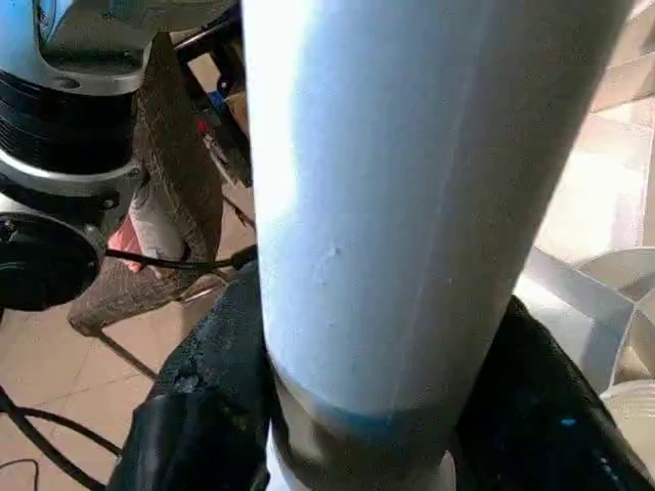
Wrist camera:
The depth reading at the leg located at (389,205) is 46 mm.
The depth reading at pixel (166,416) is 58 mm.
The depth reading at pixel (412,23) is 38 mm.
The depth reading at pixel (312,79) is 43 mm.
